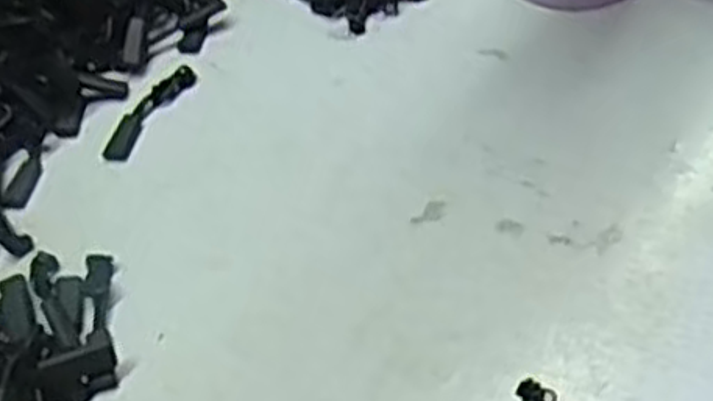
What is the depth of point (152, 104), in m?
0.408
